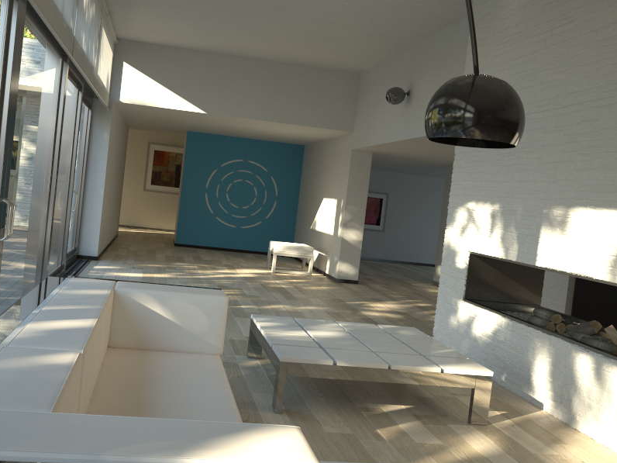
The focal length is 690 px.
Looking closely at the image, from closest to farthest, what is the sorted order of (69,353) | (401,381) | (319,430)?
(69,353) < (319,430) < (401,381)

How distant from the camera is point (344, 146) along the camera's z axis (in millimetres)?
10424

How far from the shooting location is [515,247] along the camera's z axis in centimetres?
495

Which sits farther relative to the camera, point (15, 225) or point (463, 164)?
point (463, 164)

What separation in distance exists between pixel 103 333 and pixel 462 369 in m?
2.10

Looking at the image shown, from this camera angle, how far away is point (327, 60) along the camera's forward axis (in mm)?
9244

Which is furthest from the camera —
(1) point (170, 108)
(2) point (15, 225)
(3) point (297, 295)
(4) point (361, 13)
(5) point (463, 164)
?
(1) point (170, 108)

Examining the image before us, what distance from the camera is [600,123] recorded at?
163 inches

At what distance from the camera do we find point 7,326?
2.16 metres

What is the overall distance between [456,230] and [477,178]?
0.52m

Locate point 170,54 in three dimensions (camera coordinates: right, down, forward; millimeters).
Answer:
(-1913, -2444, 9383)

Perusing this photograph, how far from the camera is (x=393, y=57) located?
856 cm

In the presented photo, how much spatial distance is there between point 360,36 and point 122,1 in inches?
104

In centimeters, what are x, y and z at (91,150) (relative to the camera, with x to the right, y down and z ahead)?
(-296, -110, 925)

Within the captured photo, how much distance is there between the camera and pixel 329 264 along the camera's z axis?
10585 millimetres

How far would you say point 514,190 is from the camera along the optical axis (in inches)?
199

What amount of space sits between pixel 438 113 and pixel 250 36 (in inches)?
267

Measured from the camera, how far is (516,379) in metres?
4.78

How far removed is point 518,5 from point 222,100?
16.9 ft

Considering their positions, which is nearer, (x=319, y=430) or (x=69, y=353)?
(x=69, y=353)

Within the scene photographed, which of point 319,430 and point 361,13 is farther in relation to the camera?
point 361,13

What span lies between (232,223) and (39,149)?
833 centimetres

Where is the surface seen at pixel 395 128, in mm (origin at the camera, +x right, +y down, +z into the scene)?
(1033, -1226, 8212)
